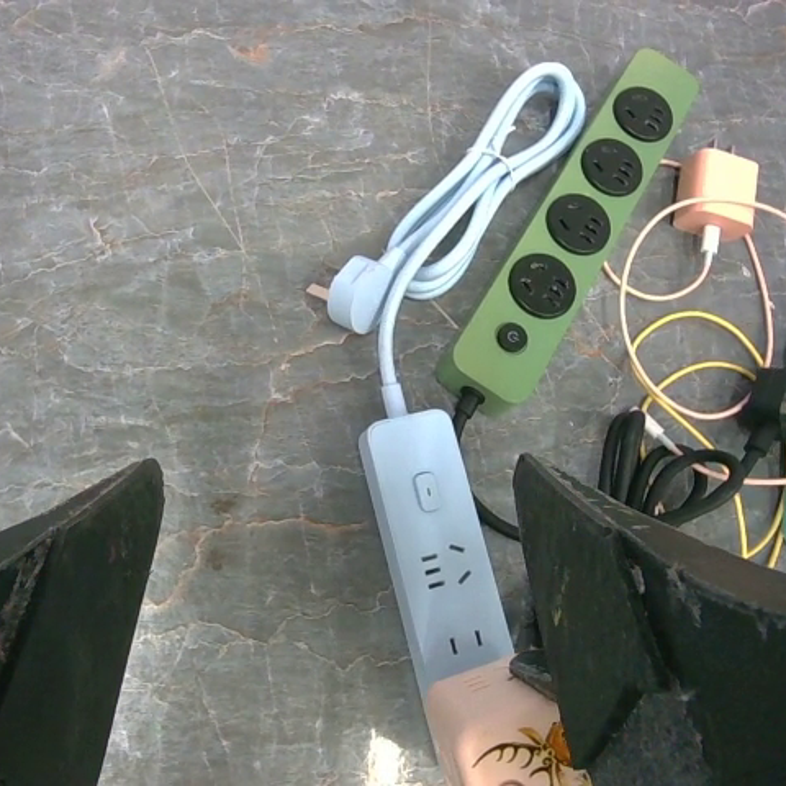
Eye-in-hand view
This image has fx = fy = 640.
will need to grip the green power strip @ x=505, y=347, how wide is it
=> My estimate is 46 mm.
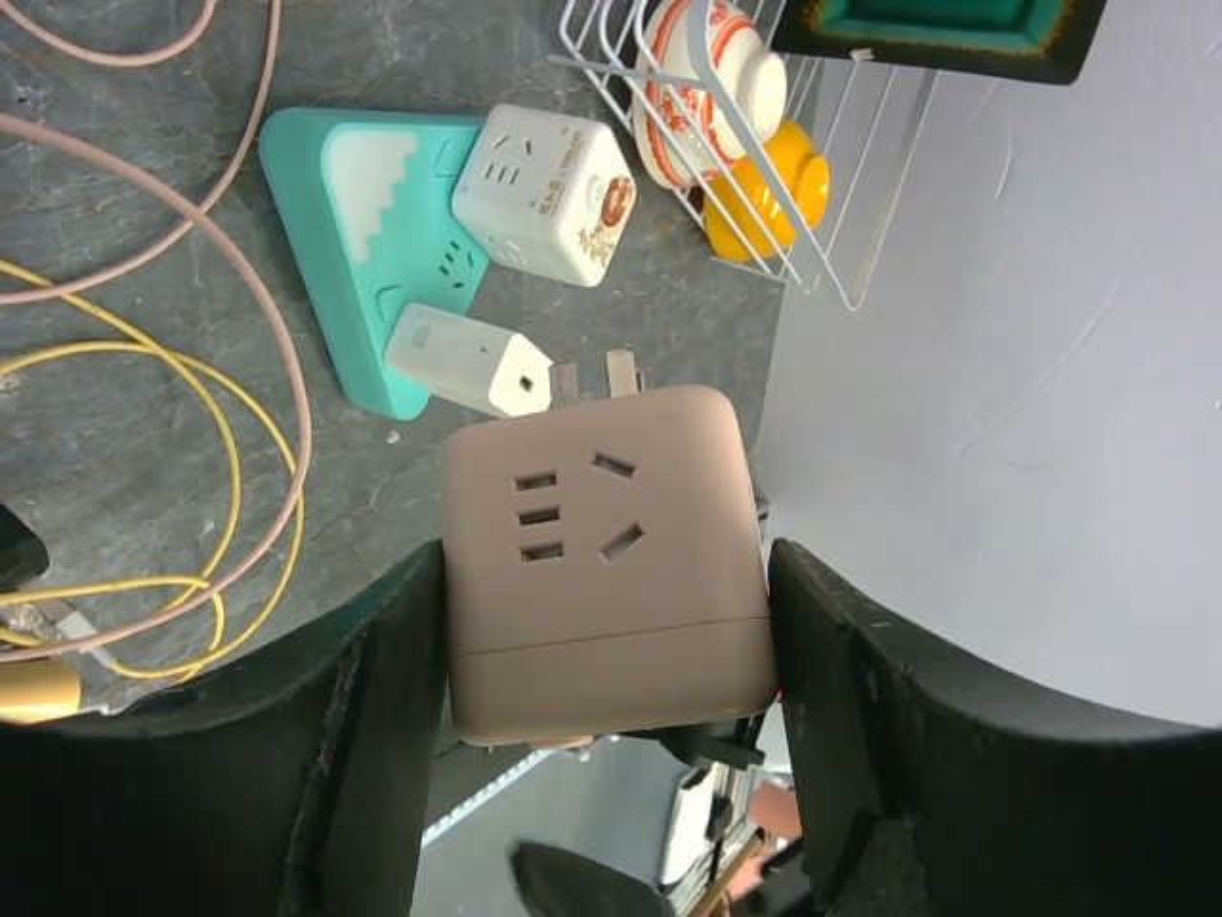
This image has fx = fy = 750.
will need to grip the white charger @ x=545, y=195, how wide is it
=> My estimate is 75 mm.
